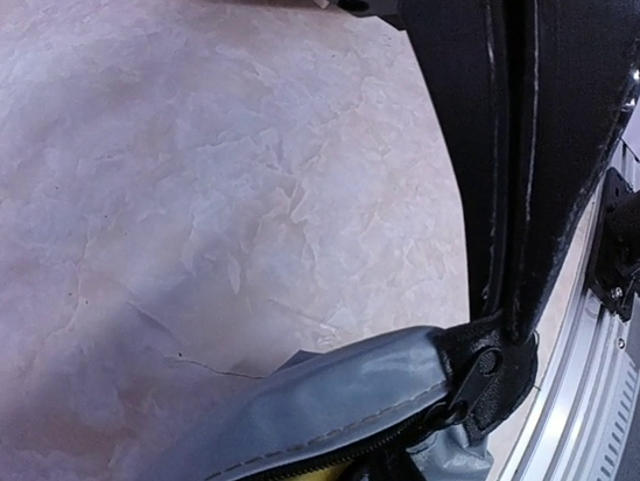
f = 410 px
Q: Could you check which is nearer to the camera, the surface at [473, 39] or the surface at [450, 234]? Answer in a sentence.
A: Comparing the surface at [473, 39] and the surface at [450, 234], the smaller distance from the camera belongs to the surface at [473, 39].
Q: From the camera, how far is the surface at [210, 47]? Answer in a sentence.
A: The image puts the surface at [210, 47] at a depth of 10.9 inches.
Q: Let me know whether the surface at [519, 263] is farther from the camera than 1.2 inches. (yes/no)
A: yes
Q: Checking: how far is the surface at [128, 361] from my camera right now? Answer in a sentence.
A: Along the camera's viewing axis, the surface at [128, 361] is 7.1 inches out.
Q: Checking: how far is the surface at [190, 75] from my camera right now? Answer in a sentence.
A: The distance from the camera to the surface at [190, 75] comes out to 10.3 inches.
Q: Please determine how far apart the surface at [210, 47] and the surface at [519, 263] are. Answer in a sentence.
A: Between the surface at [210, 47] and the surface at [519, 263], the distance is 11.0 inches.
